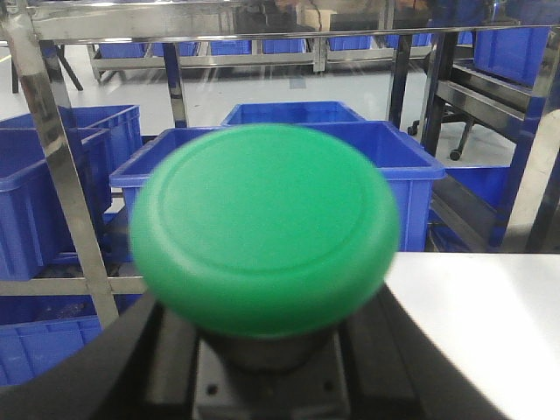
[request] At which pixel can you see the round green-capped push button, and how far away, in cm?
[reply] (263, 227), 7.4 cm
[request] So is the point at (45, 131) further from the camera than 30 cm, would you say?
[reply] Yes.
